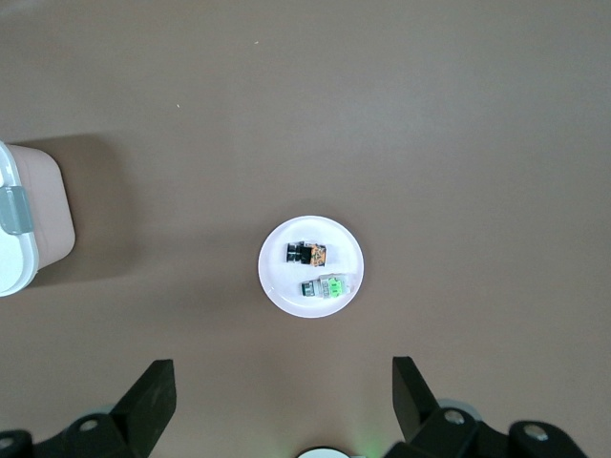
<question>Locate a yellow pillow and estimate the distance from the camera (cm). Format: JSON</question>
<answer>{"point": null, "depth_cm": null}</answer>
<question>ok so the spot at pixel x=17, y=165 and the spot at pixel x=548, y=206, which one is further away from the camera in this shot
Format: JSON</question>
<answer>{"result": "spot at pixel x=548, y=206"}</answer>
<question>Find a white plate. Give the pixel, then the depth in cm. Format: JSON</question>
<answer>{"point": [283, 286], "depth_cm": 66.4}</answer>
